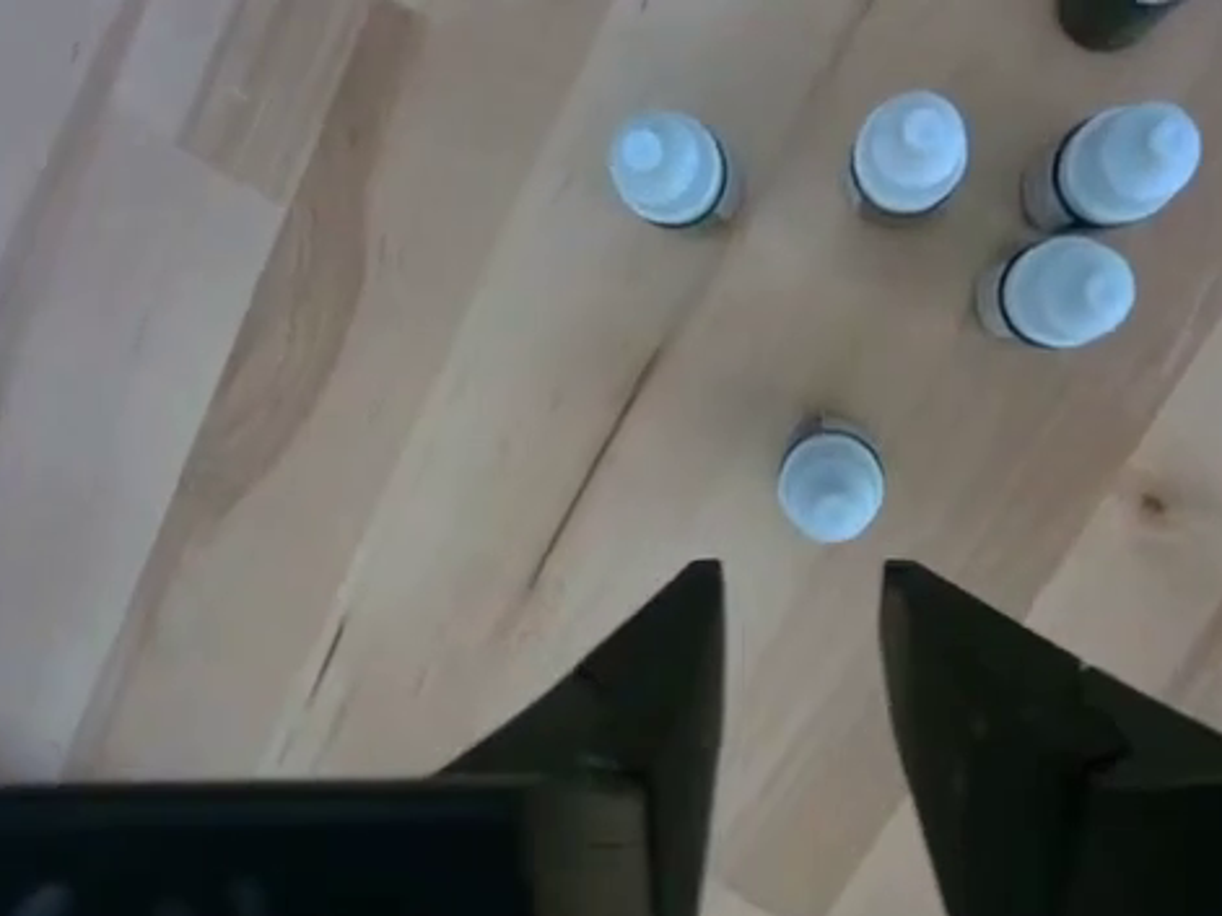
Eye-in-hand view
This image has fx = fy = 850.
(1) To help a person at the camera spot the small bottle near (1119, 167), should I tell them it's left or right of the white cap near (911, 138)?
(1) right (2) left
Solution: 1
(2) After the white cap near (911, 138) and the grey-capped bottle near (1109, 37) trade places, the grey-capped bottle near (1109, 37) ends up on which side of where it started in the image, right or left?
(1) left (2) right
Solution: 1
(3) To hide the grey-capped bottle near (1109, 37), which half of the photo should you cover, the left or right?
(1) left (2) right
Solution: 2
